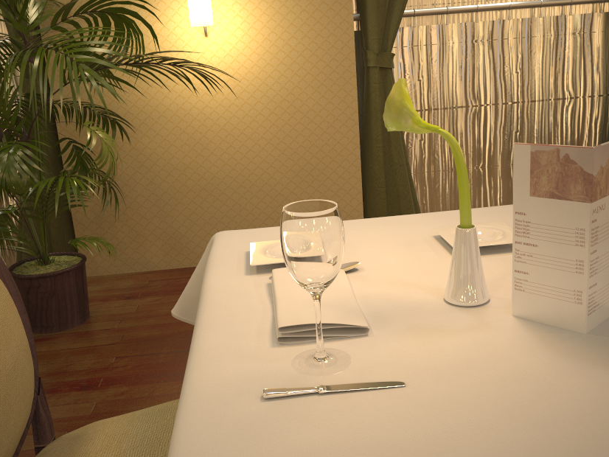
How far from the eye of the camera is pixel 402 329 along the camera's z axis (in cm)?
101

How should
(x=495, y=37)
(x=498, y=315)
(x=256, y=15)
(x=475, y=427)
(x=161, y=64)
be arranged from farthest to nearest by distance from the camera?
(x=495, y=37), (x=256, y=15), (x=161, y=64), (x=498, y=315), (x=475, y=427)

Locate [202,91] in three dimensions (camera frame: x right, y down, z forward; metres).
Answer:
(-0.56, -0.74, 3.55)

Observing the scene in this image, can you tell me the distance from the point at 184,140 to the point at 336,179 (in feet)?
2.89

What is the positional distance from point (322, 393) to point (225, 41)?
2.95m

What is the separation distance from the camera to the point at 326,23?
351 cm

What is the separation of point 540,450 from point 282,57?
309cm

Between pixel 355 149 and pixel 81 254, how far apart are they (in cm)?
158

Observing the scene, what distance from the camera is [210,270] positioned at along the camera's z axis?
4.46 ft

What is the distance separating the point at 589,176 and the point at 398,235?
636 mm

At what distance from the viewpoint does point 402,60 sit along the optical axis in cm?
378

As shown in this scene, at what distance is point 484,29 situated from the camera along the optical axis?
377 centimetres

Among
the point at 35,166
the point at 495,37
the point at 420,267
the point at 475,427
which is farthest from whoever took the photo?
the point at 495,37

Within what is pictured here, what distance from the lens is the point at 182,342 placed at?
9.24ft

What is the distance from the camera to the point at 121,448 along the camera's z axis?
121 cm

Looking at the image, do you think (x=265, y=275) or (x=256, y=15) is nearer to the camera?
(x=265, y=275)

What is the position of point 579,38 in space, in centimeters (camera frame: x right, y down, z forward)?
(162, -112, 383)

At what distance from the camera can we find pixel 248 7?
3454 millimetres

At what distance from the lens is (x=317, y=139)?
12.0ft

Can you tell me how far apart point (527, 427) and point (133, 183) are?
3186 millimetres

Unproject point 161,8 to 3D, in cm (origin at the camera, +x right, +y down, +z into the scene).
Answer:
(-75, -116, 342)

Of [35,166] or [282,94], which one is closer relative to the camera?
[35,166]

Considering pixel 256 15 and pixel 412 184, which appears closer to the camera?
pixel 256 15
